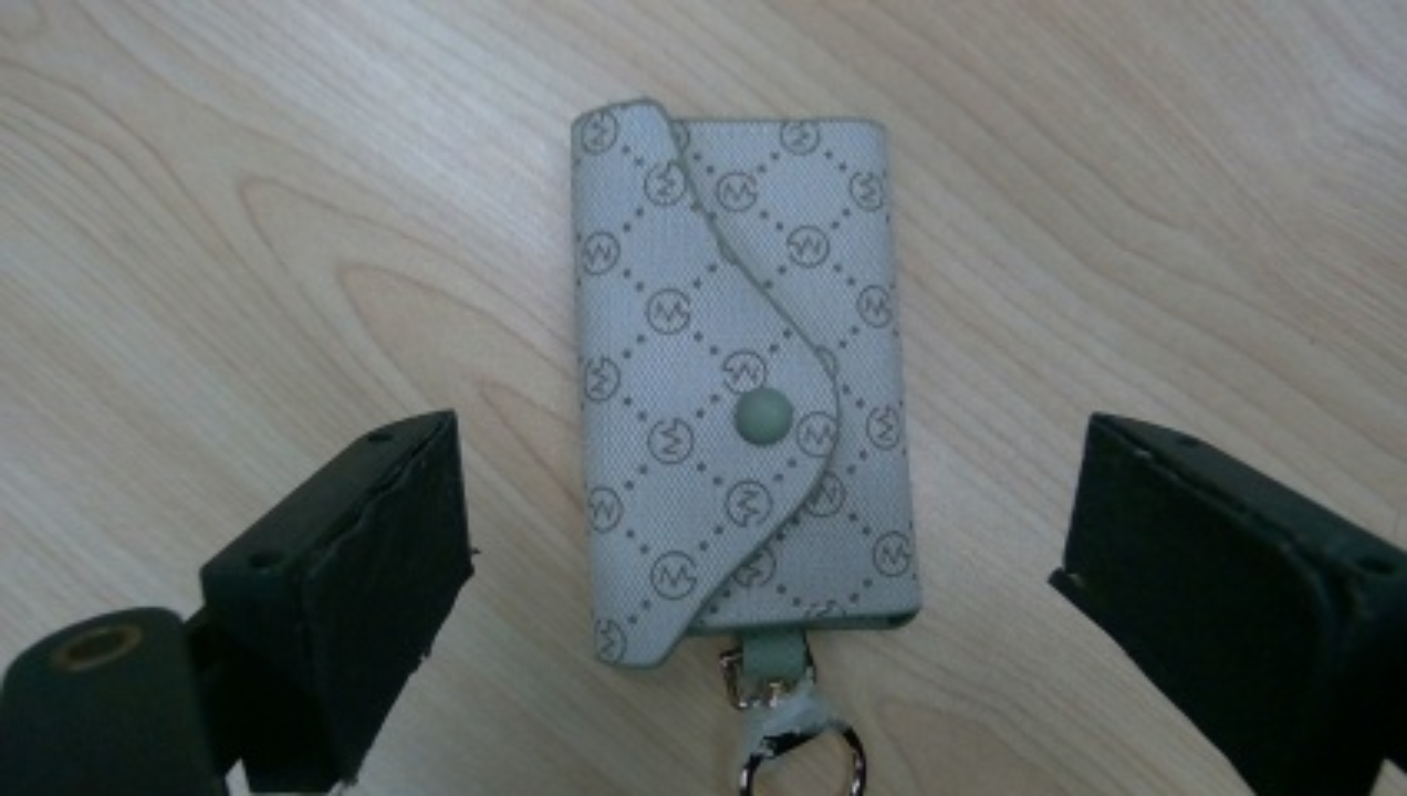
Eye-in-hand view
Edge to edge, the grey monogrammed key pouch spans 2.4 inches.
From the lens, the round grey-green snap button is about 5.2 inches away.
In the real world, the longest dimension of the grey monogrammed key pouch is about 3.9 inches.
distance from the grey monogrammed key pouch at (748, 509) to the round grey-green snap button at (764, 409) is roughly 0.7 inches
